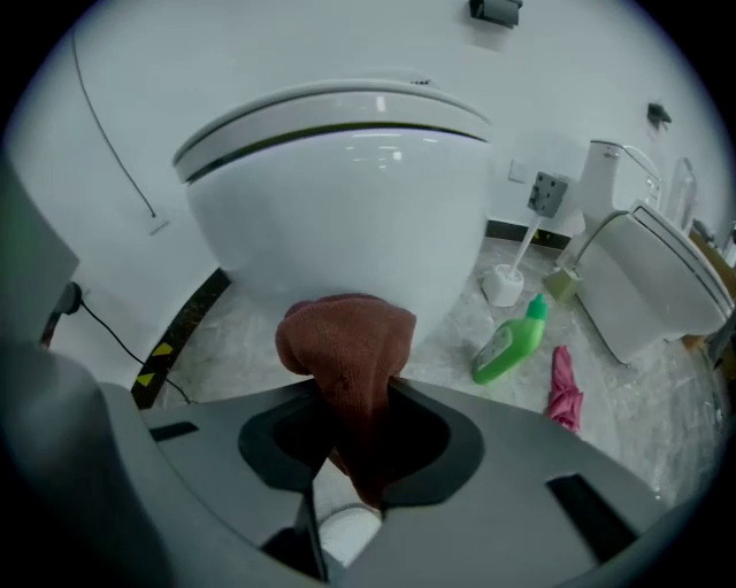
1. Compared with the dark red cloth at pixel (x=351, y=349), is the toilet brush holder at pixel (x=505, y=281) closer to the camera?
No.
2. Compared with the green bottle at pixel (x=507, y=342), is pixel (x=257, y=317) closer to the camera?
No.
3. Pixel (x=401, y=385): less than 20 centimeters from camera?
Yes.
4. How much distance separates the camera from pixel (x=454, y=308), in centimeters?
Depth: 48.6 centimeters.
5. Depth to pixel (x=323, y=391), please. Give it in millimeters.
It's roughly 77 millimeters from the lens.
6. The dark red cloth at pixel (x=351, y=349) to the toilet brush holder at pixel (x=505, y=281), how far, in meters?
That's roughly 0.542 meters.
